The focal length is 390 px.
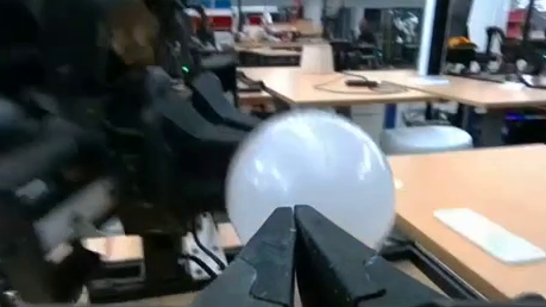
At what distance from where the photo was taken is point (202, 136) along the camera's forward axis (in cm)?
16.4

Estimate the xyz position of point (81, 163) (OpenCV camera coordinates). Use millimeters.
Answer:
(-76, 4, 148)

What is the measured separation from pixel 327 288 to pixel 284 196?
0.165 feet

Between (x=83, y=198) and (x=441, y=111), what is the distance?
12.993 ft

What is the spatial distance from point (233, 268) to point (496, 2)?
4.438 m

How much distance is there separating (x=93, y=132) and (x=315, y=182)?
10.2 cm

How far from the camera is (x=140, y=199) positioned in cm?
16.7

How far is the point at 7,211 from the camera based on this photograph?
109 mm

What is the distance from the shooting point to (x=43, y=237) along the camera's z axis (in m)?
0.116

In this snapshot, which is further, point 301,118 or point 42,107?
point 42,107

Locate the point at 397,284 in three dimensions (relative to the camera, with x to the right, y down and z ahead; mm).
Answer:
(20, 21, 63)

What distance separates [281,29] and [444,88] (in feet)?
8.565

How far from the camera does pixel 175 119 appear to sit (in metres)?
0.161

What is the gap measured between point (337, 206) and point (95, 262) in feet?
0.320

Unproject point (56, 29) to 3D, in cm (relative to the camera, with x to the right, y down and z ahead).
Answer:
(-9.6, -5.5, 16.7)

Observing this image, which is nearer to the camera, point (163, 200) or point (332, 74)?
point (163, 200)

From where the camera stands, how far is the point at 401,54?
435.9cm

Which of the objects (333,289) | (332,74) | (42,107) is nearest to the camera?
(333,289)

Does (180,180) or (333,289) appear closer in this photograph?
(333,289)

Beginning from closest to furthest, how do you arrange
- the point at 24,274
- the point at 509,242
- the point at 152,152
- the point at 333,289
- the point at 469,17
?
1. the point at 333,289
2. the point at 24,274
3. the point at 152,152
4. the point at 509,242
5. the point at 469,17

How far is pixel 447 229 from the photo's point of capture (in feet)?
2.276

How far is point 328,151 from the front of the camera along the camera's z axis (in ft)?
0.417

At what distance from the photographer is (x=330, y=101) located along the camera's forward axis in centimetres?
184.8
